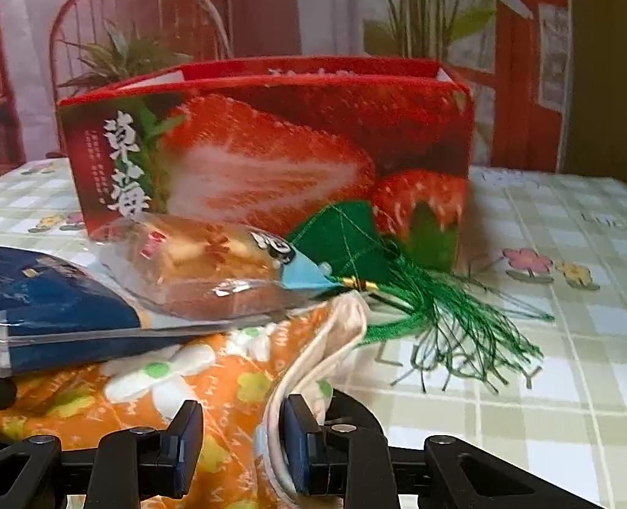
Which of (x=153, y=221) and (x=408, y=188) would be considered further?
(x=408, y=188)

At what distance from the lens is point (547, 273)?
1.058ft

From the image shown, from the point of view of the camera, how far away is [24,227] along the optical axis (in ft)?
1.371

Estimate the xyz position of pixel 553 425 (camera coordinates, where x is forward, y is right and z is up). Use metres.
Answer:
(0.195, 0.123, -0.080)

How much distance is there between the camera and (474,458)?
0.080 meters

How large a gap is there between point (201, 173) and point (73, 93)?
0.677 metres

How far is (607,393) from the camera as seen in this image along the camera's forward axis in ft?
0.691

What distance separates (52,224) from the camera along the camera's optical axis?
0.421 m

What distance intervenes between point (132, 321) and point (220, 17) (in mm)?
625

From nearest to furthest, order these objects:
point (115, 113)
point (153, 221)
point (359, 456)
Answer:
point (359, 456), point (153, 221), point (115, 113)

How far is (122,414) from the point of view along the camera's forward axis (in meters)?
0.166

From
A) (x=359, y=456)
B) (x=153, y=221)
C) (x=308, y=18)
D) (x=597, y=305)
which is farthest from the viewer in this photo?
(x=308, y=18)

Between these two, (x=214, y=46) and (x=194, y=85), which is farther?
(x=214, y=46)

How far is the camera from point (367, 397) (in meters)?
0.218

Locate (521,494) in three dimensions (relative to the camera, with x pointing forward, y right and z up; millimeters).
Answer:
(68, 39, -41)

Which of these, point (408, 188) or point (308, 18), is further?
point (308, 18)

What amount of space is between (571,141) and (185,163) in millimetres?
563

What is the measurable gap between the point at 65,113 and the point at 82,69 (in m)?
0.571

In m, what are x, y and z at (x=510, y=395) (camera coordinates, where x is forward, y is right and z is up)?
(0.216, 0.105, -0.070)

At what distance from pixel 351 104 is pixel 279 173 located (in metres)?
0.071

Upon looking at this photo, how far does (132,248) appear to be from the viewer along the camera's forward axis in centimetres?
23.9

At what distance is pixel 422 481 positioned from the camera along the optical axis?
0.267 ft

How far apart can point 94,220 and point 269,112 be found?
0.188 metres
